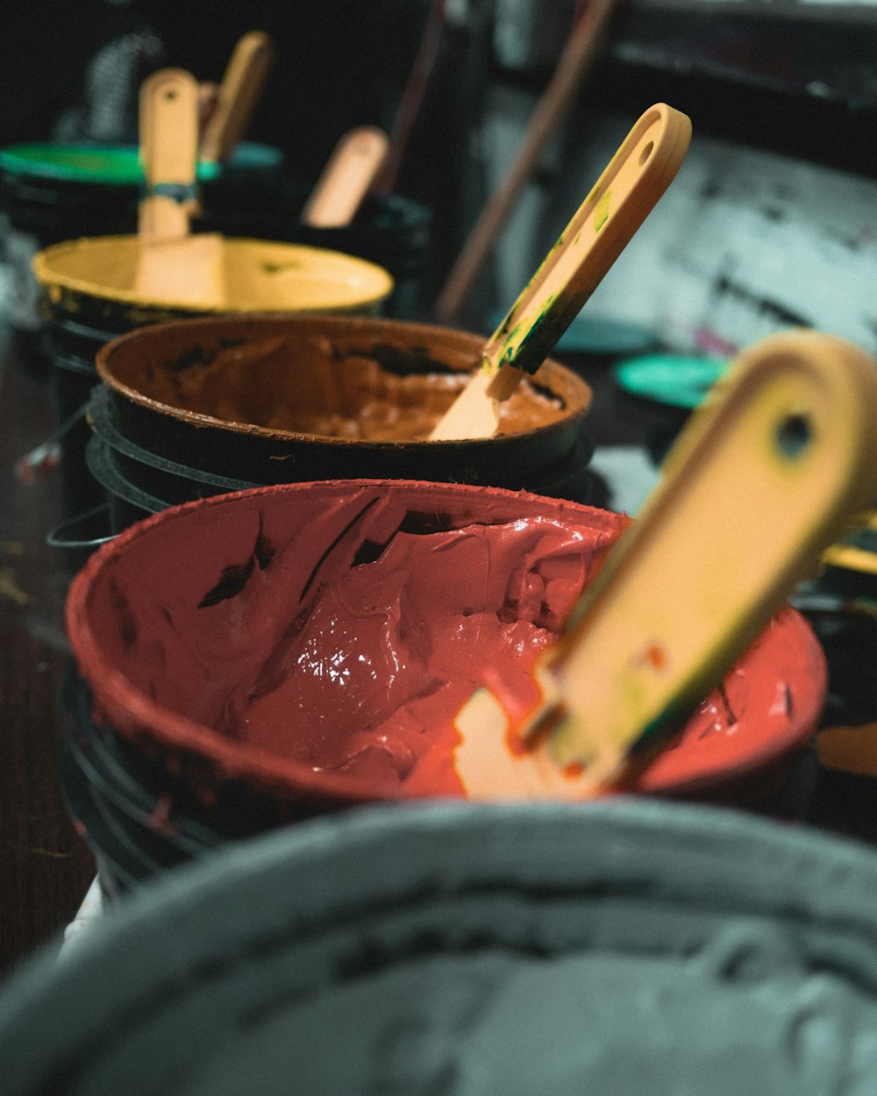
Give me the depth of the wooden stir stick at pixel (571, 267).
Answer:
49.6 cm.
